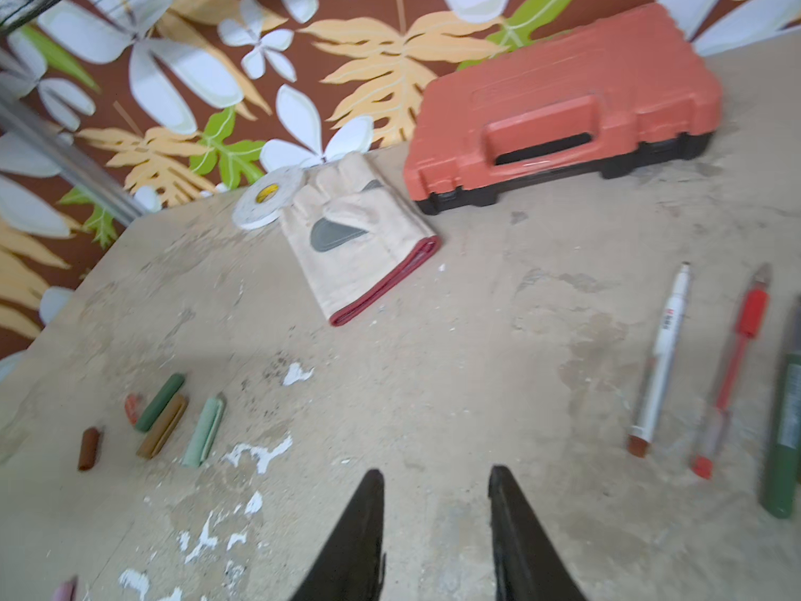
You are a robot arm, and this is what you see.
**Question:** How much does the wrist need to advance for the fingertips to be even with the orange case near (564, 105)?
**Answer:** The orange case near (564, 105) lies ahead of the gripper tips, along the gripper axis, by 11.4 inches.

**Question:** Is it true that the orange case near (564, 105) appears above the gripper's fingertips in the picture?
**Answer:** Yes.

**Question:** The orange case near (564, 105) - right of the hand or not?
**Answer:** yes

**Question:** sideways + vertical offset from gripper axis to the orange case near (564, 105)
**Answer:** Aligning the claw with the orange case near (564, 105) in the gripper's own frame takes 4.5 inches to the right and 3.1 inches up.

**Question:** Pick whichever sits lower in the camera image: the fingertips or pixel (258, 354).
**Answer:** The fingertips are lower in the camera image.

